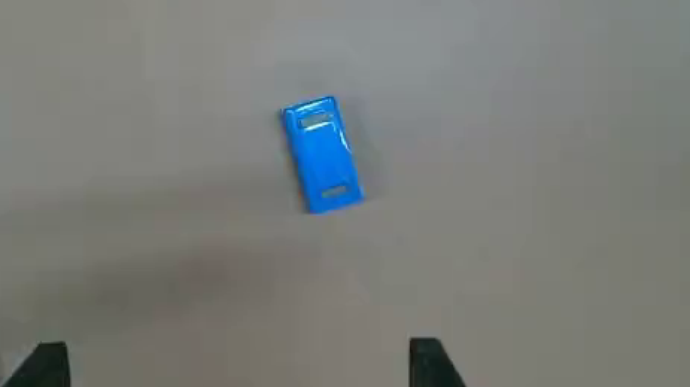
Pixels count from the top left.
range to the blue eraser from gripper tips ... 40.9 cm
